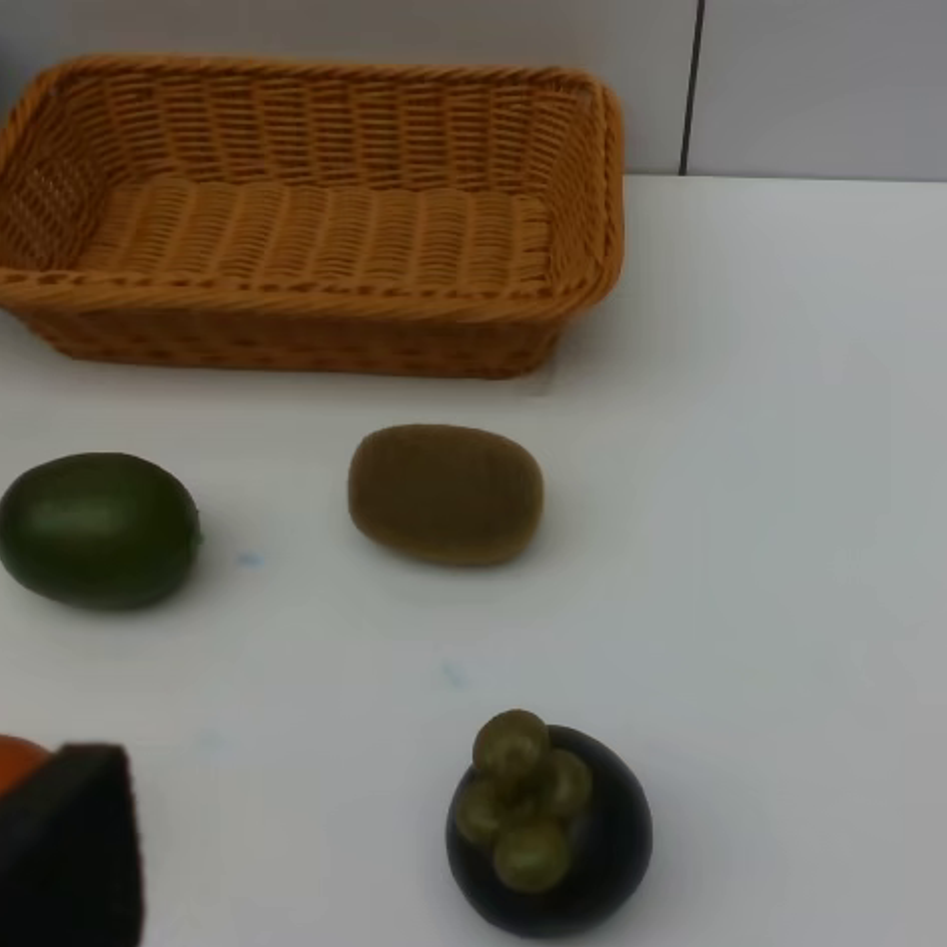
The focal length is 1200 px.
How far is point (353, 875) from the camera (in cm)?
39.0
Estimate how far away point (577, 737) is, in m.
0.38
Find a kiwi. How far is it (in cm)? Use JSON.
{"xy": [445, 495], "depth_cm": 45.6}
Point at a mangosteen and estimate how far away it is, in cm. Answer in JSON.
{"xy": [551, 825], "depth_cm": 34.8}
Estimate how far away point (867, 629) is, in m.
0.45
